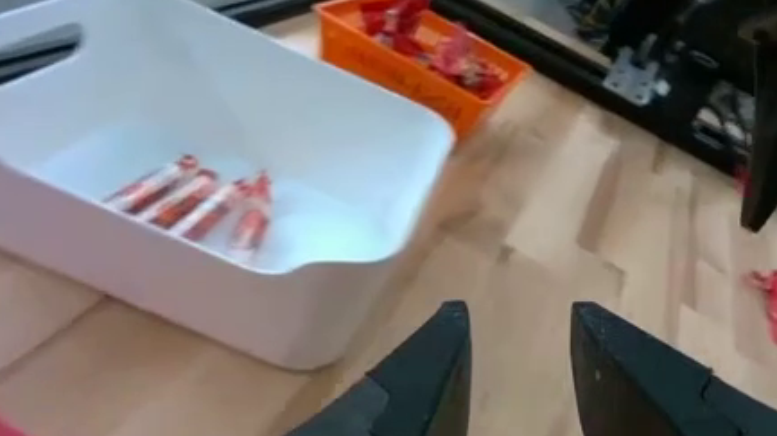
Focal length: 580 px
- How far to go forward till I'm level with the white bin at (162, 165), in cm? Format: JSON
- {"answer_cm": 21.2}
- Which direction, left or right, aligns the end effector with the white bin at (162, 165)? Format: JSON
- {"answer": "left"}
